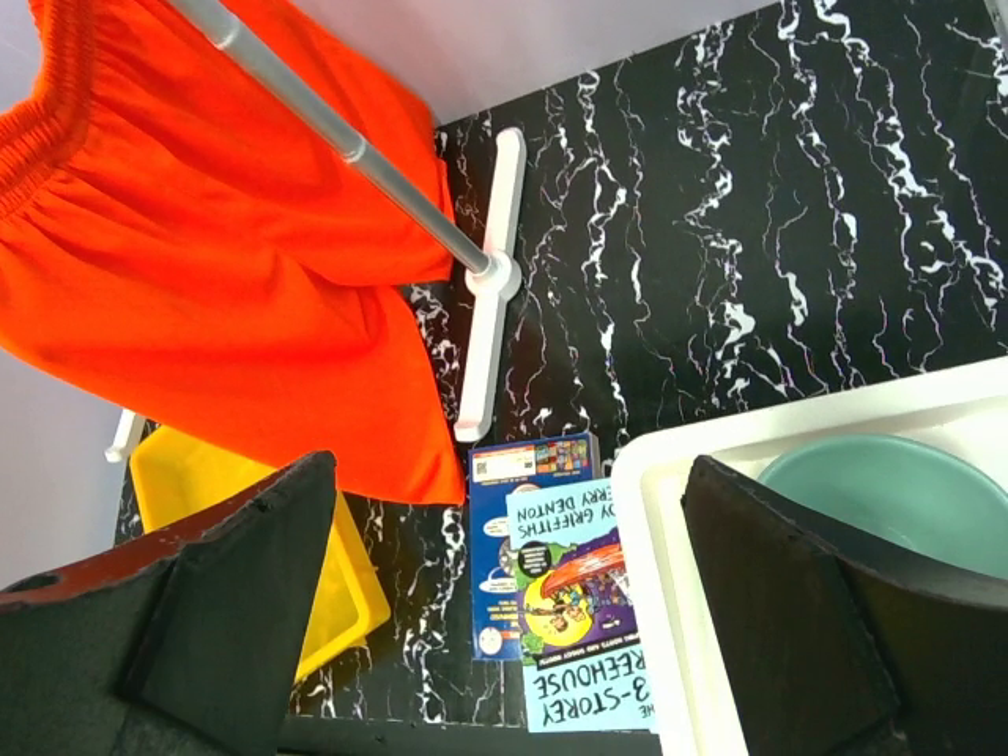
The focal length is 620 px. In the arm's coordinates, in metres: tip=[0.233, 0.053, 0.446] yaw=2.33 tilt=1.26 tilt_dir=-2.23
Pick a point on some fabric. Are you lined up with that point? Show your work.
Fabric: at (200, 268)
Spot straight below the gripper: (655, 535)
Gap right in the image ≈ -0.335 m
Gap up in the image ≈ 0.220 m
Image right, in the arm's axes = (cos(yaw), sin(yaw)) = (cos(2.33), sin(2.33)) = (-0.688, 0.725)
Image up, in the arm's axes = (-sin(yaw), cos(yaw)) = (-0.725, -0.688)
Move = gap right × image right + gap up × image up = -0.335 × (-0.688, 0.725) + 0.220 × (-0.725, -0.688) = (0.071, -0.394) m
New position = tip + move = (0.233, 0.053) + (0.071, -0.394) = (0.304, -0.341) m
Distance to move = √(0.071² + (-0.394)²) = 0.400 m
Lined up (within 0.02 m)? 0.400 ≥ 0.02, so no
